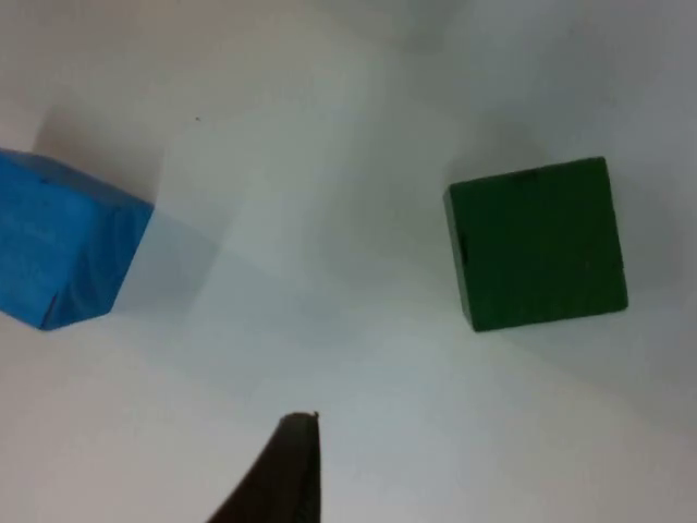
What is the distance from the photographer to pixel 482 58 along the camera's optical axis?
25.1 centimetres

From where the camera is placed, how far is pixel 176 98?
26.4cm

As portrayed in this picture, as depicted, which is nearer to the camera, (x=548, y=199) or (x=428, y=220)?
(x=548, y=199)

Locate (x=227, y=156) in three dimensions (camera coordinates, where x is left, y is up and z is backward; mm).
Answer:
(48, 49, -263)

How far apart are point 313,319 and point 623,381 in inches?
4.75

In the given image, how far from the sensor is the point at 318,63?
0.845ft

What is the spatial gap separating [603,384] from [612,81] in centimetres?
11.3

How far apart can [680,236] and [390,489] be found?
0.480 ft

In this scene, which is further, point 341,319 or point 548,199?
point 341,319

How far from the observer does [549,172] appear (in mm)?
206

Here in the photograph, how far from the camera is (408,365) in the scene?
26.1 centimetres

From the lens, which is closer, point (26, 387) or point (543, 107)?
point (543, 107)

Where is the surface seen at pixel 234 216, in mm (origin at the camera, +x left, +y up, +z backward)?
(45, 26, -264)

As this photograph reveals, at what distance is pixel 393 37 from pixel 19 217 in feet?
0.488

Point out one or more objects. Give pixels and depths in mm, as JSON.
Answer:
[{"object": "blue cube", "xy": [65, 240], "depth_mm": 221}, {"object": "green cube", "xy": [533, 242], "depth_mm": 207}]

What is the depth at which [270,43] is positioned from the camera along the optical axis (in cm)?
25.9

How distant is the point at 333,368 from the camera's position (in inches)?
10.40

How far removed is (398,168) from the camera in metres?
0.257
